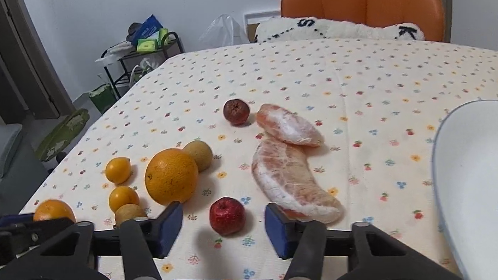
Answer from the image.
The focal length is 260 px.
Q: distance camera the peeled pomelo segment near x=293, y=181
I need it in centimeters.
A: 17.1 cm
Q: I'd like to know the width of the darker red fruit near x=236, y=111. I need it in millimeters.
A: 26 mm
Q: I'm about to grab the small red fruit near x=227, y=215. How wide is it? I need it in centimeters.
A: 2.4 cm
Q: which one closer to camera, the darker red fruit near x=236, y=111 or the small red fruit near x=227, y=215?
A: the small red fruit
